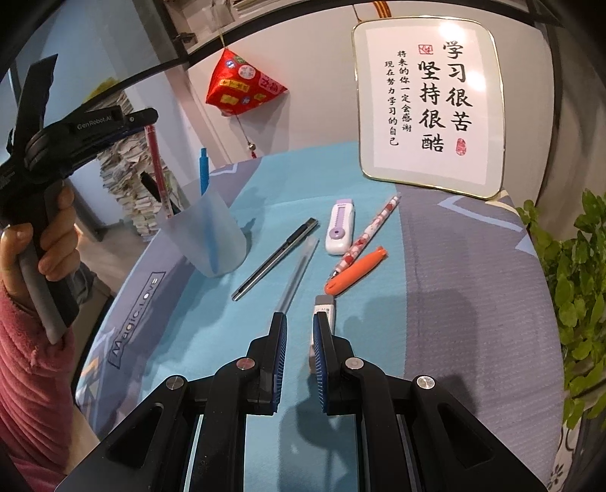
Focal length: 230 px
What distance separates the orange pen @ (356, 270) from the camera? Roughly is fine. 199 millimetres.
What is the distance between the camera and the framed calligraphy sign @ (428, 102)? Roughly is fine. 201 millimetres.
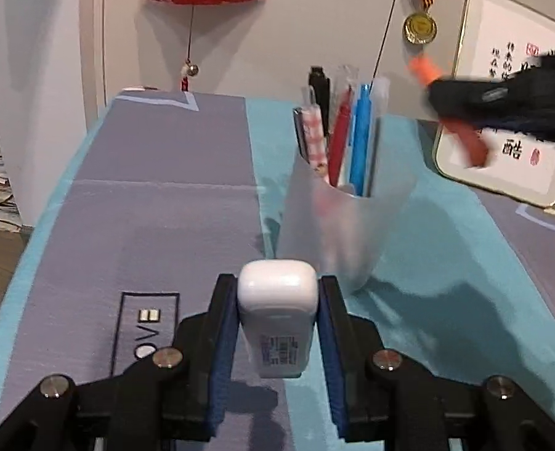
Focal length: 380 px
What distance separates pixel (382, 71) from the camera? Roughly is fine. 663 millimetres.
What is the distance between the camera and the translucent pen cup @ (345, 215)? Roughly is fine. 205 millimetres.
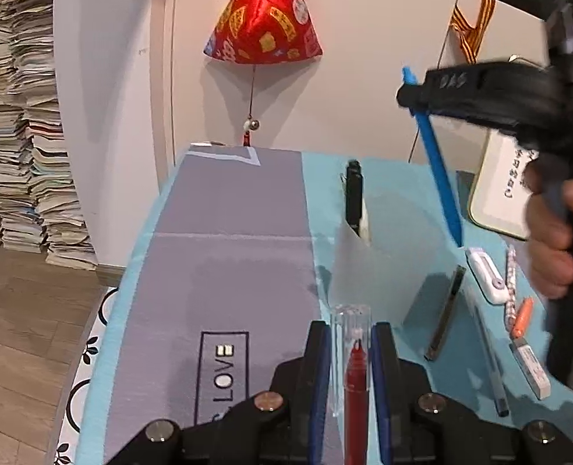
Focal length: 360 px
What distance separates the black pen @ (353, 198) from the camera? Roughly is fine. 233 millimetres.
What is the distance between the camera and the dark pen @ (445, 315)? Roughly is fine. 300 millimetres.
